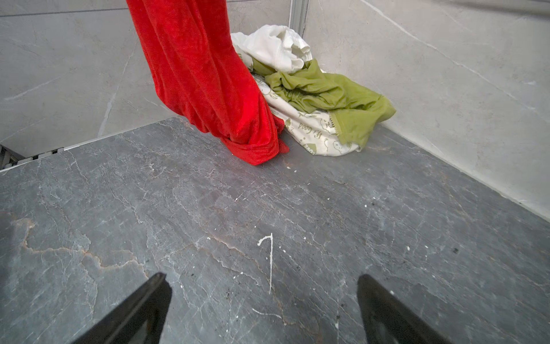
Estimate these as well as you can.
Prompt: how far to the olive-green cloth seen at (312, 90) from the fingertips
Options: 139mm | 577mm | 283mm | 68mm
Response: 283mm

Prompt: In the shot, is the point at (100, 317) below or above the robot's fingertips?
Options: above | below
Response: below

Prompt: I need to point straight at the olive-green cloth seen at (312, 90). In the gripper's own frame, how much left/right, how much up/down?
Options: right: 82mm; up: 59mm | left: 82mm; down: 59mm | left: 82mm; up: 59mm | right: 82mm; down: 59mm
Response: right: 82mm; up: 59mm

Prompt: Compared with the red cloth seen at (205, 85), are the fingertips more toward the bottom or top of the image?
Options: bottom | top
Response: bottom

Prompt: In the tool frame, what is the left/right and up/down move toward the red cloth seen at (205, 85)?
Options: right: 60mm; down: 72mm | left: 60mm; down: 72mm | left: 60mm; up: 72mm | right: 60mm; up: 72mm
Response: left: 60mm; up: 72mm

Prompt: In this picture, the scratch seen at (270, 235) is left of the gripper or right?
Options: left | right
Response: right

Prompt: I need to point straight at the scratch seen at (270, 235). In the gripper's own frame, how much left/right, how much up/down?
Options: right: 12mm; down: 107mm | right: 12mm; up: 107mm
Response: right: 12mm; down: 107mm

